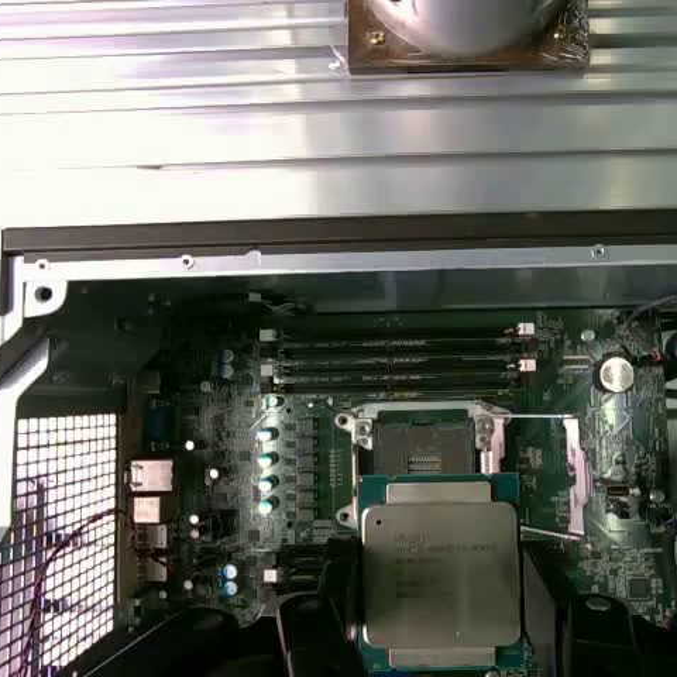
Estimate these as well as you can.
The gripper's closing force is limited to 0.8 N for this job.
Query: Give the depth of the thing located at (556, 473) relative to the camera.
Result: 32.5cm
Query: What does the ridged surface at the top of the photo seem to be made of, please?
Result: It seems to be made of shiny, silvery metal, possibly aluminium.
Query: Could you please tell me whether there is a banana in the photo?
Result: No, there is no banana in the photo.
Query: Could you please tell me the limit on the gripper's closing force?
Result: 0.8 N
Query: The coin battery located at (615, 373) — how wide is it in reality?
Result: 2.4cm
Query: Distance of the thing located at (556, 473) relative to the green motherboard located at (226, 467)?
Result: 19.4cm
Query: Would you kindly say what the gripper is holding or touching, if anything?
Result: The gripper is holding a computer processor with a silver metal top and green edges.
